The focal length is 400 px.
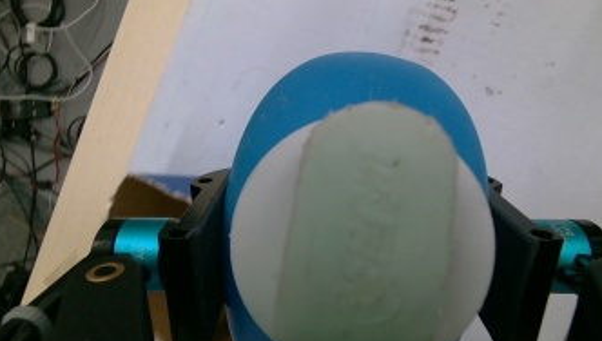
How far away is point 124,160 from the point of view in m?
0.503

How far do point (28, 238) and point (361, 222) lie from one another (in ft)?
5.299

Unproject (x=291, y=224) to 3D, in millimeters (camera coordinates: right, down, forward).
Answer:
(-2, 9, 63)

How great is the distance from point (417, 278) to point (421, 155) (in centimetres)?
1.9

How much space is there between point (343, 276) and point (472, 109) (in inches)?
14.80

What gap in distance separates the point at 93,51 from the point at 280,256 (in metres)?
1.454

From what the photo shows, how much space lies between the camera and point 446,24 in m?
0.398

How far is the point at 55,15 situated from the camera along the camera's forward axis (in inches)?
51.80

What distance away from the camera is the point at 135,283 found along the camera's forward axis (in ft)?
0.217

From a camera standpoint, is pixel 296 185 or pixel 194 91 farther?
pixel 194 91

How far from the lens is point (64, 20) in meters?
1.318

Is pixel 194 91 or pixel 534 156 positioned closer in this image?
pixel 534 156

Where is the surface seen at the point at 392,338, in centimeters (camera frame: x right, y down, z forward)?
(1.5, 2.7, 6.3)

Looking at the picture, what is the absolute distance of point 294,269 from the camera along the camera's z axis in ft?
0.206

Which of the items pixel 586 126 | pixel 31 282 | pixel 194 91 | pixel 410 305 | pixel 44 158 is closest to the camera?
pixel 410 305

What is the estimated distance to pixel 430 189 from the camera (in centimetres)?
6.1

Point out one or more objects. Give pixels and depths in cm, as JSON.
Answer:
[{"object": "cap", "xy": [361, 243], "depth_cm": 6.1}]

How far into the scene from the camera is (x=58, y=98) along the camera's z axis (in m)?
1.322
